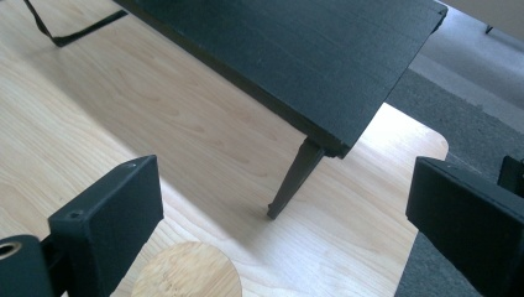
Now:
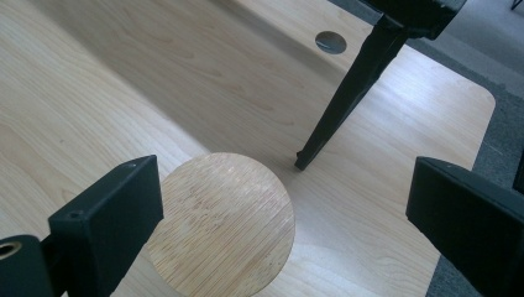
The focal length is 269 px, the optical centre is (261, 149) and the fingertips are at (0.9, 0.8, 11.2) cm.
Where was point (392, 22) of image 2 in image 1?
[314, 141]
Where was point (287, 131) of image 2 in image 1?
[261, 182]
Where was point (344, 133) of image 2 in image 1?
[312, 181]
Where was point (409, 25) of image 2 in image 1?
[324, 147]
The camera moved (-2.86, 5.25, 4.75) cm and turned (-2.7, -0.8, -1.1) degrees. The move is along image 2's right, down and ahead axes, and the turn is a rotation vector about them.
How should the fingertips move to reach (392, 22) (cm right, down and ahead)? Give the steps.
In image 1: (314, 141)
Lens distortion: small
Corrected for the turn = (314, 141) rotated by (2.7, 0.8, 1.1) degrees = (318, 129)
Parallax in y = 129 - 22 = 107 px
Pixels from centre = 129 - 149 = -20 px
Depth = (focal length · move down - pixels from centre · move ahead) / parallax = (269 · 5.25 - (-20) · 4.75) / 107 = (1412.25 - (-95)) / 107 = 1507.25 / 107 = 14.1 cm
Right of the camera = (x - centre x) · depth / focal length = (392 - 261) · 14.1 / 269 = 6.9 cm
Down from the camera = (y - centre y) · depth / focal length = (22 - 149) · 14.1 / 269 = -6.7 cm
From the fingertips = (right, down, depth) - fingertips = (6.9, -6.7, 14.1) - (0.9, 0.8, 11.2) = (6.0, -7.5, 2.9) cm
Would closing now pinch that exact spot? no
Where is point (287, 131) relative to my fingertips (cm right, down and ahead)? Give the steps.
In image 1: (261, 182)
Lens distortion: small
Corrected for the turn = (261, 182) rotated by (2.7, 0.8, 1.1) degrees = (264, 169)
Parallax in y = 169 - 131 = 38 px
Pixels from centre = 169 - 149 = 20 px
Depth = (focal length · move down - pixels from centre · move ahead) / parallax = (269 · 5.25 - 20 · 4.75) / 38 = (1412.25 - 95) / 38 = 1317.25 / 38 = 34.7 cm
Right of the camera = (x - centre x) · depth / focal length = (287 - 261) · 34.7 / 269 = 3.4 cm
Down from the camera = (y - centre y) · depth / focal length = (131 - 149) · 34.7 / 269 = -2.3 cm
From the fingertips = (right, down, depth) - fingertips = (3.4, -2.3, 34.7) - (0.9, 0.8, 11.2) = (2.5, -3.1, 23.5) cm
Would closing now pinch that exact spot? no
